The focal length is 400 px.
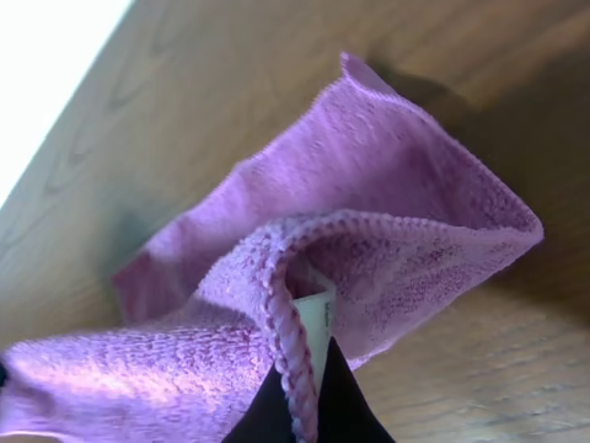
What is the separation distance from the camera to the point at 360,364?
17.6 centimetres

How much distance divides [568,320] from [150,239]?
0.937ft

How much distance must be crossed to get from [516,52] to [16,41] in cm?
54.1

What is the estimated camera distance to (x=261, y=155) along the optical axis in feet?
0.803

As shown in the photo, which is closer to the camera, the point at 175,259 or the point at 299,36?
the point at 299,36

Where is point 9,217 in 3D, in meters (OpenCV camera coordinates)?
(-0.473, -0.007, 0.669)

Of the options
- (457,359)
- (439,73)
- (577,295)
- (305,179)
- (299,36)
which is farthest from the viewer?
(299,36)

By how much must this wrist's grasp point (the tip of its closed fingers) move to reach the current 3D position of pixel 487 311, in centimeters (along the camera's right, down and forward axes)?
(6.9, -0.1, 5.1)

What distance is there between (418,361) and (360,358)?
2.4 centimetres

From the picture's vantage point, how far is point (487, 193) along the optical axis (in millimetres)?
150

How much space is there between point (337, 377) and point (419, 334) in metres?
0.103

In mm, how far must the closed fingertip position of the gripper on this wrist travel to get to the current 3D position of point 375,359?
90

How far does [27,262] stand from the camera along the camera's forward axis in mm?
556

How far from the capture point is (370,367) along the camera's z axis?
17.5cm

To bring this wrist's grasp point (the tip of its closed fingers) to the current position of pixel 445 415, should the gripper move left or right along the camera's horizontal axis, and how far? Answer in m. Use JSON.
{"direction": "right", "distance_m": 0.055}

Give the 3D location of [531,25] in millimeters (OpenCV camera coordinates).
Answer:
(92, -76, 150)

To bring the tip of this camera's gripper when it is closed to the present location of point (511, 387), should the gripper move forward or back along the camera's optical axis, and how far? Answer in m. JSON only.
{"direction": "forward", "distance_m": 0.042}

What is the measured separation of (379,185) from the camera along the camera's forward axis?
18.4 centimetres

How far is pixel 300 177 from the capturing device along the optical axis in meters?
0.219

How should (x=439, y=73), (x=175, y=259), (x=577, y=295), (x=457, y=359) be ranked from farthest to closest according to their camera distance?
(x=175, y=259) > (x=439, y=73) > (x=457, y=359) > (x=577, y=295)

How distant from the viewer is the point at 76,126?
499 millimetres

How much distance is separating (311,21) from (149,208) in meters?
0.199

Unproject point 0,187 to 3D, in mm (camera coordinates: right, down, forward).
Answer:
(-510, -59, 699)

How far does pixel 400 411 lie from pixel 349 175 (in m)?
0.108

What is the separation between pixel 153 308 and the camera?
12.03 inches

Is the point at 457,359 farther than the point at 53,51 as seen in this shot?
No
